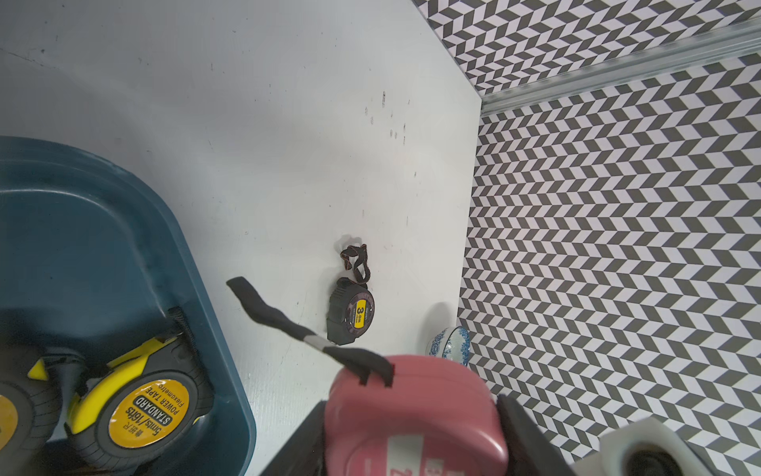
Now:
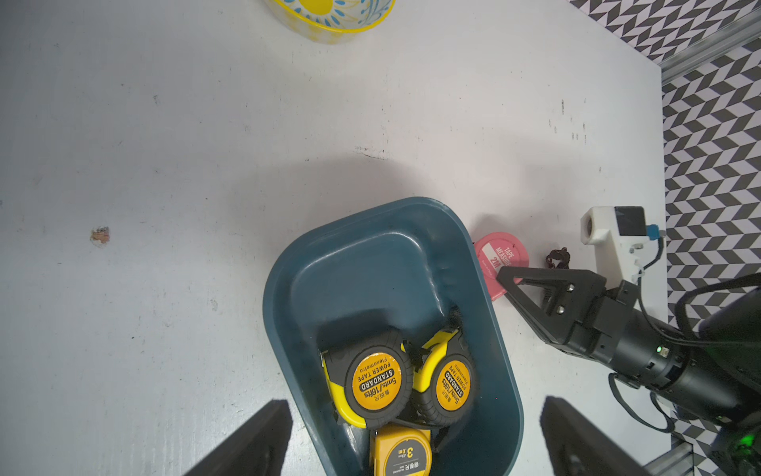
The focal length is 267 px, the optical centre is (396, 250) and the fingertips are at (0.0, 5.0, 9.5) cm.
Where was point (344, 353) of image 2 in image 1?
out of view
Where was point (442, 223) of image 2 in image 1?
[136, 195]
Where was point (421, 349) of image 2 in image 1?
[103, 367]
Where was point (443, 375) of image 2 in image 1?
[129, 402]
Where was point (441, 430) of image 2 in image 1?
[138, 468]
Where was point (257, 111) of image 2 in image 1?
out of view
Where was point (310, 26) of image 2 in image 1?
out of view
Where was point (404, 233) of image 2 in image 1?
[85, 196]
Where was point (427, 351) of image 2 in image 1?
[107, 371]
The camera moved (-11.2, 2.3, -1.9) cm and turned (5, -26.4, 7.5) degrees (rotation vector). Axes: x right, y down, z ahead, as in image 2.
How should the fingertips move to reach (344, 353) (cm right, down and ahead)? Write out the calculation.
Match in image 1: out of view, so can't triangulate
Depth ≈ 20.5 cm
Right of the camera ≈ -4.0 cm
Down from the camera ≈ 7.5 cm
From the fingertips = (right, down, depth) − fingertips = (-4.0, 7.5, 20.5) − (0.0, 5.0, 9.5) = (-4.0, 2.5, 11.0) cm
Is that point where the fingertips would close? no
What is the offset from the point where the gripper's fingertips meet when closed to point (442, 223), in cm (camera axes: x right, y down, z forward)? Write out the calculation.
Match in image 1: (136, 195)
Lens distortion: small
Without the rotation = (136, 195) rotated by (-5, 26.4, -7.5) degrees = (309, 249)
Shift in x = 309 − 442 = -133 px
Pixels from centre = 309 − 396 = -87 px
Depth = (focal length × move right − pixels from centre × move ahead) / shift = (267 × (-11.2) − (-87) × (-1.9)) / (-133) = (-2990.4 − 165.3) / (-133) = -3155.7 / (-133) = 23.7 cm
Right of the camera ≈ 4.1 cm
Down from the camera ≈ -2.2 cm
From the fingertips = (right, down, depth) − fingertips = (4.1, -2.2, 23.7) − (0.0, 5.0, 9.5) = (4.1, -7.2, 14.2) cm
Is that point where the fingertips would close? no
